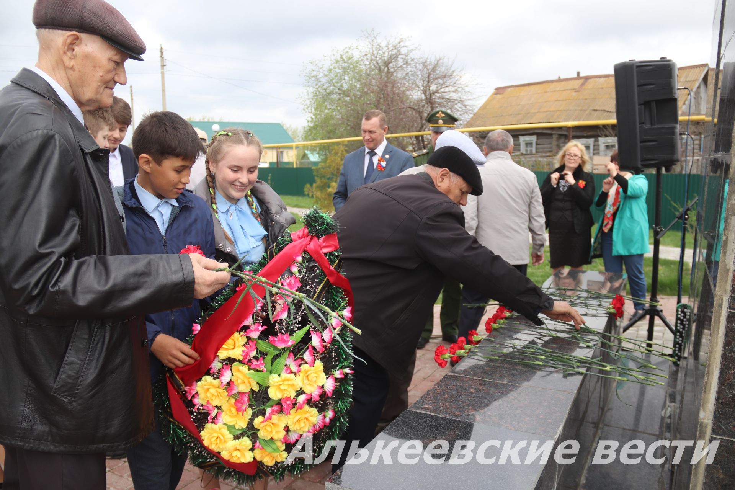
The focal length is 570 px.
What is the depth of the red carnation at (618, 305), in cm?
383.4
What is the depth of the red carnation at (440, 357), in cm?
305.1
